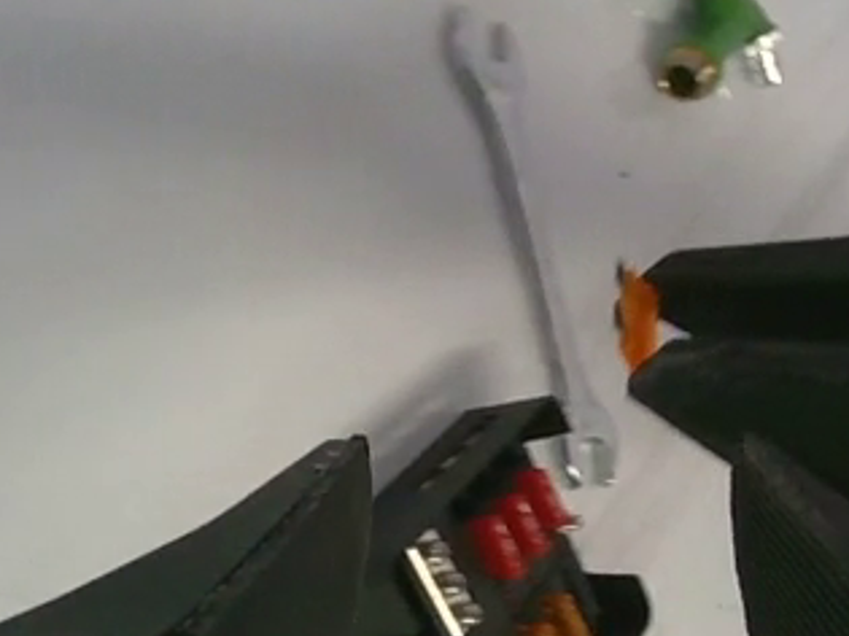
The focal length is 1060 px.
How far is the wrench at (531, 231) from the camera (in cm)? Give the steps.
Actual span ≈ 17.1 cm
Edge pixels: (475, 16), (597, 483)
Span in pixels = √((597 − 475)² + (483 − 16)²) = 483 px
Distance = focal length × actual span ÷ span in pixels = 1060 × 17.1 ÷ 483 = 37.5 cm
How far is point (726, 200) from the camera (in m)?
0.502
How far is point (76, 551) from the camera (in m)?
0.228
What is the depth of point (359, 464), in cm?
14.4
